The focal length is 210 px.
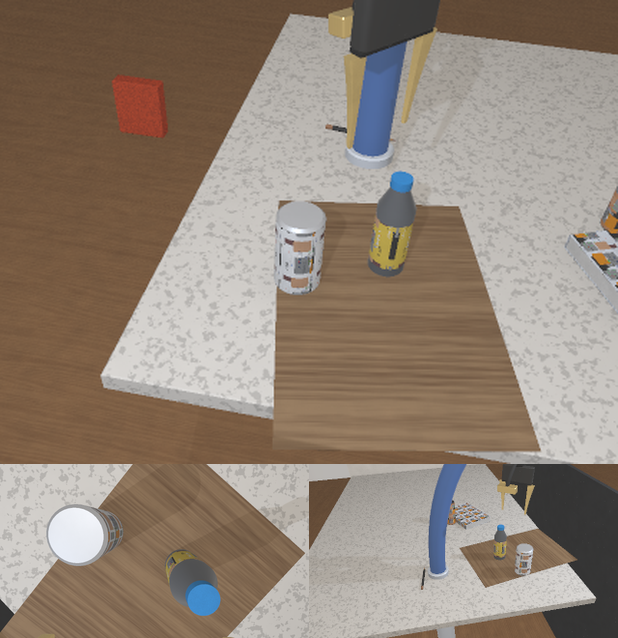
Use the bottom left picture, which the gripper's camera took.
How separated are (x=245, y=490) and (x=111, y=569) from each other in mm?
250

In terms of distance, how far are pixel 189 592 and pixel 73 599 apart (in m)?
0.240

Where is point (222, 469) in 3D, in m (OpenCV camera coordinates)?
(0.106, -0.127, 0.332)

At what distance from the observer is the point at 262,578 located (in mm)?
355

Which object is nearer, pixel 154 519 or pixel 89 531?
pixel 89 531

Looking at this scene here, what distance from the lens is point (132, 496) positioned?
0.337 m

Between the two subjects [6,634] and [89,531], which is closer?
[89,531]

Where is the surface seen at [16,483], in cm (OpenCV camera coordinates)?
(-21.6, -10.5, 33.4)

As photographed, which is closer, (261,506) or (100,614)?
(261,506)

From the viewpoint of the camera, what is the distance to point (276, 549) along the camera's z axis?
1.144 ft

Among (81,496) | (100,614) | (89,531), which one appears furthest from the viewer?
(100,614)

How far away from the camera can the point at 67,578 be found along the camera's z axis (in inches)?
13.92

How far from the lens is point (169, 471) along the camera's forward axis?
1.089 feet

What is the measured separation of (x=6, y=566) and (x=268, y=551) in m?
0.433

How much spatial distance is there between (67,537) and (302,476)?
35.8cm

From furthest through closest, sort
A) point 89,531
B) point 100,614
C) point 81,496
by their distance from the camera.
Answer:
point 100,614 → point 81,496 → point 89,531

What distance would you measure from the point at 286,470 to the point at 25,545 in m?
0.433

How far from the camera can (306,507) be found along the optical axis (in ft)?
1.117

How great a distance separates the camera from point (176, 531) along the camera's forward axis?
344 mm

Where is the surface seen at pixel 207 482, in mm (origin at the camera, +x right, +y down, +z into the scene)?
(84, -108, 334)

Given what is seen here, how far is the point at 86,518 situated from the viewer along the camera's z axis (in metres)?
0.220

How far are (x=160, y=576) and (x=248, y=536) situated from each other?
6.19 inches

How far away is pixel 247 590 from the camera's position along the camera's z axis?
14.08 inches
